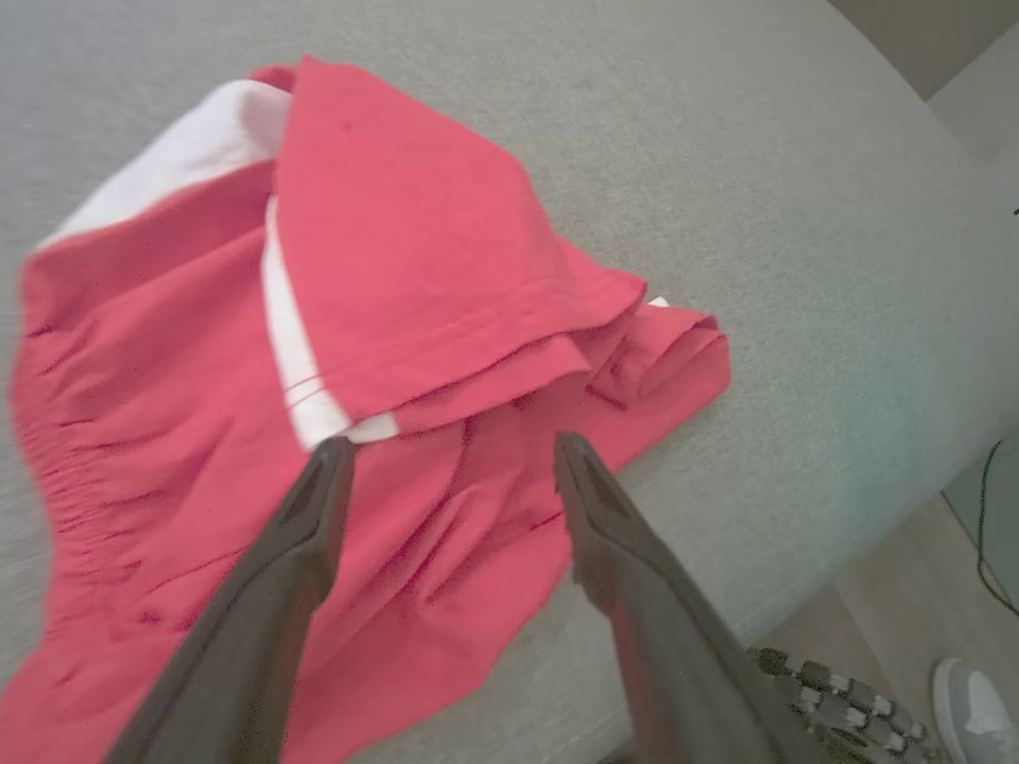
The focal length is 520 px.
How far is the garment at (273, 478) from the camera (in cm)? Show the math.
Actual size ≈ 19.1 cm
Opposite edges: (23, 272), (494, 660)
Size in the image = √((494 - 23)² + (660 - 272)²) = 610 px
Depth = focal length × actual size / size in the image = 520 × 19.1 / 610 = 16.3 cm
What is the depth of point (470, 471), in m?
0.176
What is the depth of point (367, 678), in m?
0.153
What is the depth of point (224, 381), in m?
0.166
